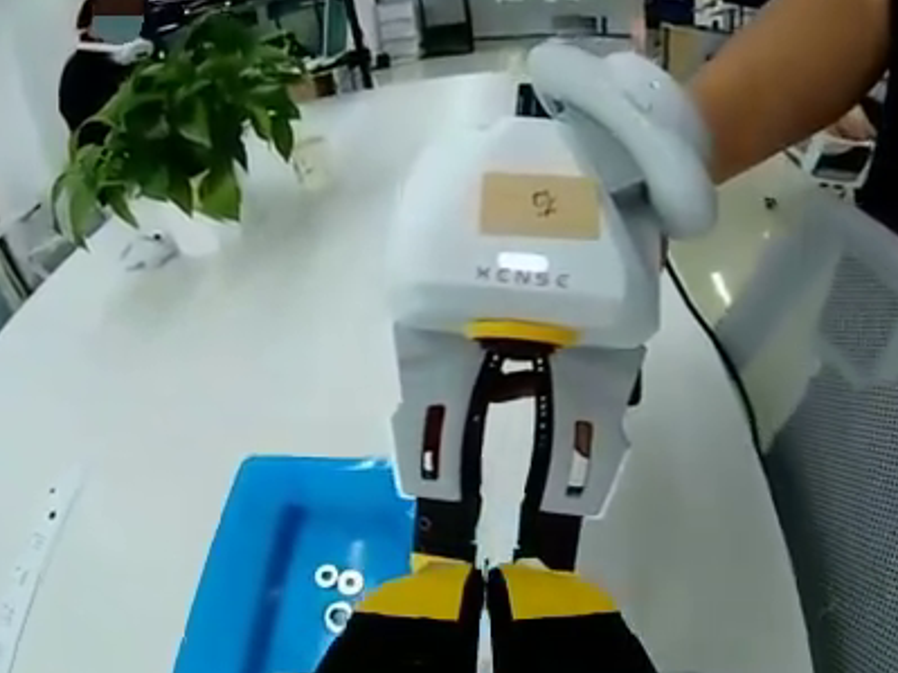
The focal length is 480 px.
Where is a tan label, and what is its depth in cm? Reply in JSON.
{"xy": [545, 208], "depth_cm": 9.7}
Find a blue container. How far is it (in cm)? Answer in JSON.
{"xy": [300, 516], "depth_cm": 28.9}
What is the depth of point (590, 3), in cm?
473.4
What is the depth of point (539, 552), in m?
0.16
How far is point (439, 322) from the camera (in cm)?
11.0
